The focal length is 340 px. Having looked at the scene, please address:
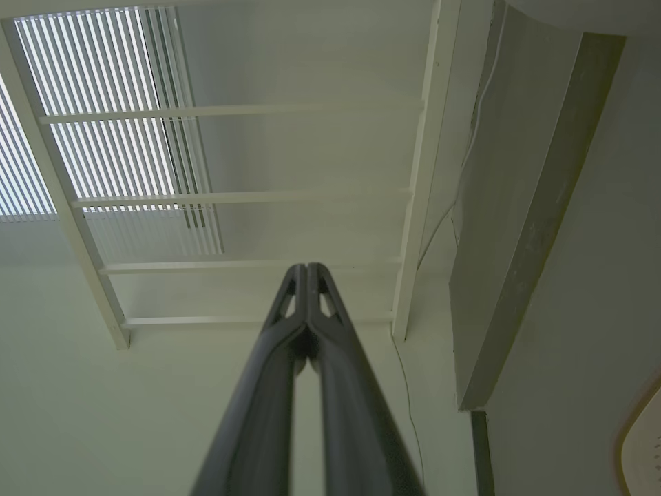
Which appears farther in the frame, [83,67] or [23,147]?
[23,147]

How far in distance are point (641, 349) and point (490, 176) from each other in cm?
42.9

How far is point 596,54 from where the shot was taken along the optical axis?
531mm

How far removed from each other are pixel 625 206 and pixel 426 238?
545mm

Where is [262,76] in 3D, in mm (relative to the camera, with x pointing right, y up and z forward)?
(-173, 443, 845)

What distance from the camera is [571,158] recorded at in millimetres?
617

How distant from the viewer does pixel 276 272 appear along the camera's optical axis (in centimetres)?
103.8

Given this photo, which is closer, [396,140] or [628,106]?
[628,106]

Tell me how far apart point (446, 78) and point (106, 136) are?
0.763 m

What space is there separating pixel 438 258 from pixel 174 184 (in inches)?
31.78

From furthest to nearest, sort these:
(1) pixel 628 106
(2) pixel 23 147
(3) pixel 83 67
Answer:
(2) pixel 23 147
(3) pixel 83 67
(1) pixel 628 106

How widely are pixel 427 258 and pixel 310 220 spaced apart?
1.254ft

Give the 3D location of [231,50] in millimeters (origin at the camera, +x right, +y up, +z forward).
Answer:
(-245, 492, 807)

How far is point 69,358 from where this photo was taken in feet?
3.105

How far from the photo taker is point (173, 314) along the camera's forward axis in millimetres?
986

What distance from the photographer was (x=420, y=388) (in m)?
0.990

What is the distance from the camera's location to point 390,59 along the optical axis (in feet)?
2.802

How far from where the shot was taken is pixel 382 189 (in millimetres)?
787

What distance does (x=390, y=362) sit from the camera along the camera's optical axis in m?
0.998

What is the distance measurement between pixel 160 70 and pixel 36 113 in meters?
0.278

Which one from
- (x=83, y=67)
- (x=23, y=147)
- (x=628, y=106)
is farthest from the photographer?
(x=23, y=147)

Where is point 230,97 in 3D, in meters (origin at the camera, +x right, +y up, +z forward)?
(-0.264, 0.399, 0.862)
